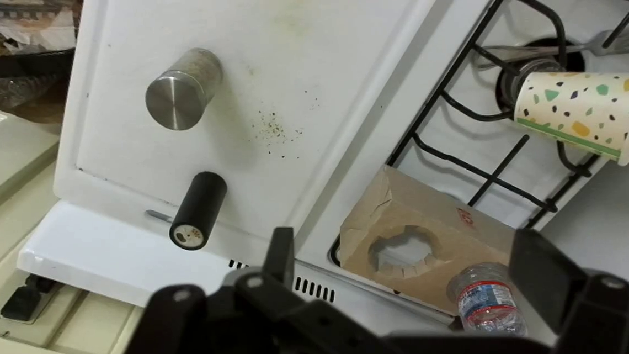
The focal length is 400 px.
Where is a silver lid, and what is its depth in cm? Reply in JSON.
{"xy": [173, 102], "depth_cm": 32.1}
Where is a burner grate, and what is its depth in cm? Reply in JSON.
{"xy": [492, 179], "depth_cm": 50.2}
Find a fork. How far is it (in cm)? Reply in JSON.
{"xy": [628, 44], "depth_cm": 43.6}
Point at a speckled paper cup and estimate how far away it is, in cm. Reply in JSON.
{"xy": [580, 113], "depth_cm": 38.5}
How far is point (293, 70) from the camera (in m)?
0.403
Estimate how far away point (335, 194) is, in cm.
53.6
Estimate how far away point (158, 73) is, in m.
0.404
